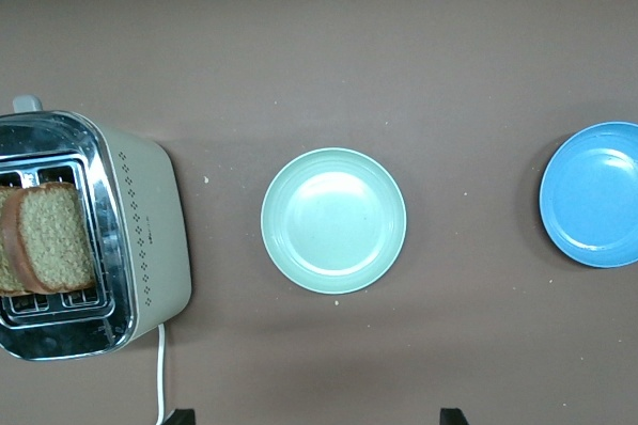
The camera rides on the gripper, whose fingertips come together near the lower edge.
- lateral and vertical fingertip move to the bread slice seen at 44,226 (cm; count left and up as positive): [+27.3, +7.4]
- gripper-frame up/down to the toaster seen at 120,171 (cm; positive means up): +13.1
- the toaster seen at 120,171 left/right of gripper: left
- the toaster seen at 120,171 forward offset from the jaw tips along the approach axis (cm): 27.4
- approach-axis distance from fingertips to the bread slice seen at 44,226 (cm): 22.8
